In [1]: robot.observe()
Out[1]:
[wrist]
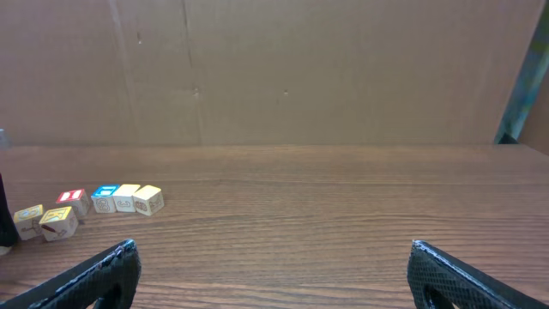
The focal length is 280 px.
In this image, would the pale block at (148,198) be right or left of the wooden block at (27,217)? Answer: right
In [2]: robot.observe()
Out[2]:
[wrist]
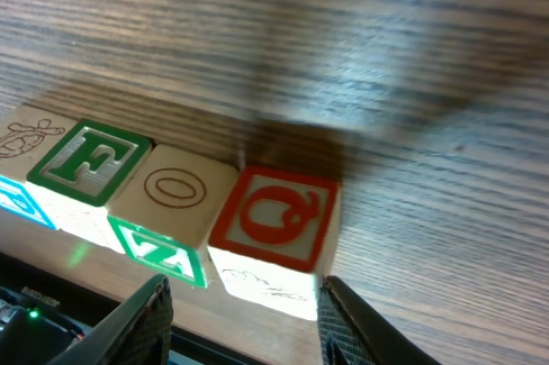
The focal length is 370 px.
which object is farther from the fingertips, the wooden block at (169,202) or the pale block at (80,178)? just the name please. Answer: the pale block
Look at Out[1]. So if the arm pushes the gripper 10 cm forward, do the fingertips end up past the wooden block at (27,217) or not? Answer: no
